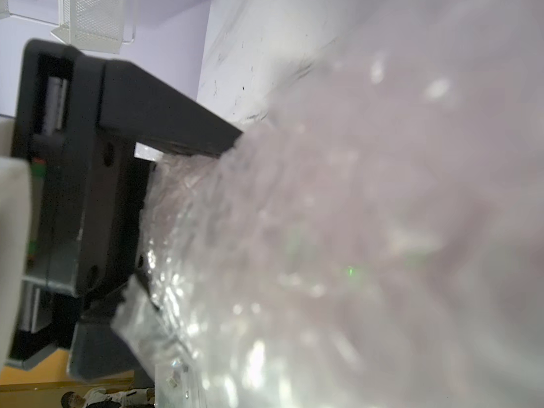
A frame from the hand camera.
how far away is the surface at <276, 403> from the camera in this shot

Roughly 3.2 inches

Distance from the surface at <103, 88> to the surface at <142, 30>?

Roughly 23.0 inches

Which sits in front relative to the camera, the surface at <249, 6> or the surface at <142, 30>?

The surface at <249, 6>

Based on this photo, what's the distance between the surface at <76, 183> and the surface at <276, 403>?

Roughly 3.3 inches

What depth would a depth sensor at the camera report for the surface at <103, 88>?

Roughly 3.9 inches

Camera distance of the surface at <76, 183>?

Roughly 3.9 inches

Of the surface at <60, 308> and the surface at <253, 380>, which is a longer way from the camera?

The surface at <60, 308>

